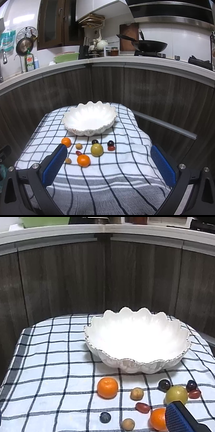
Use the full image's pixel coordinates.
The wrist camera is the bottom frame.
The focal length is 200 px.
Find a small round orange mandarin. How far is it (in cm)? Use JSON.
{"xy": [107, 388], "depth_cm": 38.9}
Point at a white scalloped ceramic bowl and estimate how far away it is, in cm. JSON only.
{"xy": [137, 367], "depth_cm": 40.8}
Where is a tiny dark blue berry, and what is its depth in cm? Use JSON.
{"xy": [104, 417], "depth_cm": 34.7}
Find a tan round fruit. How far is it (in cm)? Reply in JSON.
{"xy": [128, 423], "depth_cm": 32.5}
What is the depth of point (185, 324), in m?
0.649
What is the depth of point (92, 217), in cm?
117.8
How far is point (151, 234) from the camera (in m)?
0.644
